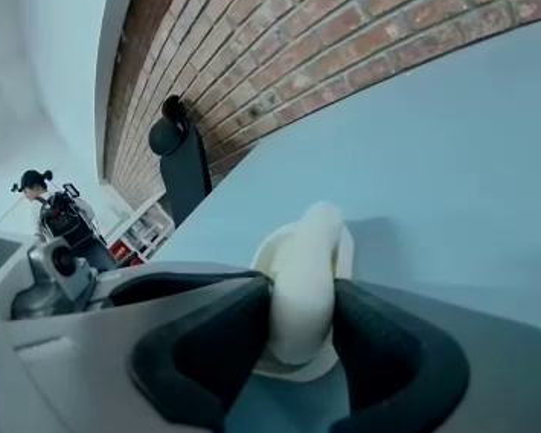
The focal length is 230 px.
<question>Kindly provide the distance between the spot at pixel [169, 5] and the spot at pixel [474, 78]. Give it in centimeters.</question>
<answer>80.3 centimeters</answer>
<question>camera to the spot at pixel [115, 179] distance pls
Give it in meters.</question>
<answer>2.729 meters</answer>
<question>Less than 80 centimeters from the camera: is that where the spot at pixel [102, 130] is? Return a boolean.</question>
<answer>False</answer>
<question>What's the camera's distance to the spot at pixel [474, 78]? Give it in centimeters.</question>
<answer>18.3 centimeters</answer>
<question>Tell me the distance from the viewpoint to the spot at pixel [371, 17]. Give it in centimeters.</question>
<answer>29.5 centimeters</answer>
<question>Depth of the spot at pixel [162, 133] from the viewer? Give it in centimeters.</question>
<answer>79.6 centimeters</answer>
